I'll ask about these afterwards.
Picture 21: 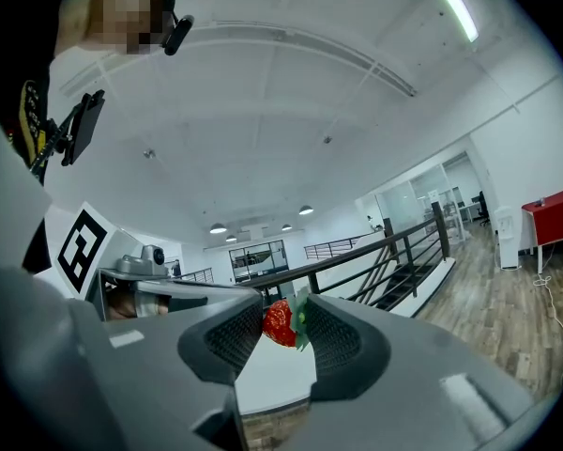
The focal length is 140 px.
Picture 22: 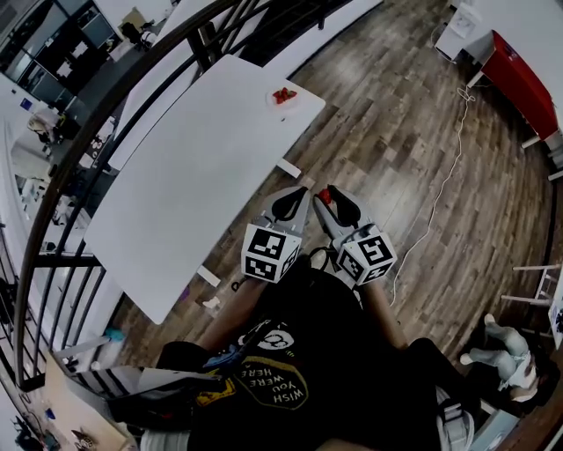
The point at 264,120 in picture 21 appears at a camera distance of 8 feet.
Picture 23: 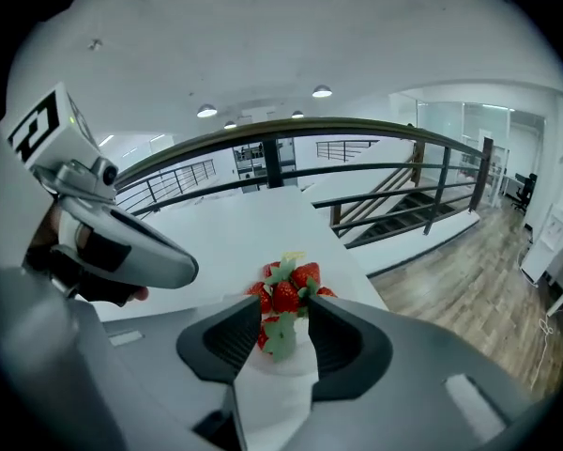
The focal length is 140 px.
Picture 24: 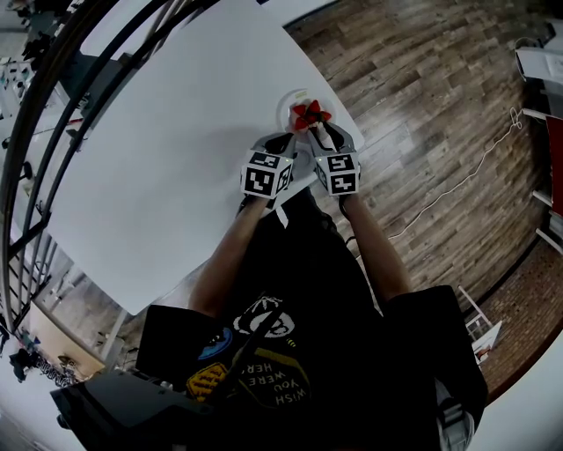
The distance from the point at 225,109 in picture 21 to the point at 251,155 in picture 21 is 5 feet.
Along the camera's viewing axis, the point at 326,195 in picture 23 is 8 feet out.
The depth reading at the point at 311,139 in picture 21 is 11 feet.
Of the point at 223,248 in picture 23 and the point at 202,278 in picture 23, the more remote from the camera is the point at 223,248 in picture 23.
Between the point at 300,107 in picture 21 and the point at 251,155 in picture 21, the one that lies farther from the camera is the point at 251,155 in picture 21.
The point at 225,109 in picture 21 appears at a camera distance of 7 feet.
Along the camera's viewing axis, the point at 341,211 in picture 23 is 8 feet out.
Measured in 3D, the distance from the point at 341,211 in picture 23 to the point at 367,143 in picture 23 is 10 feet.
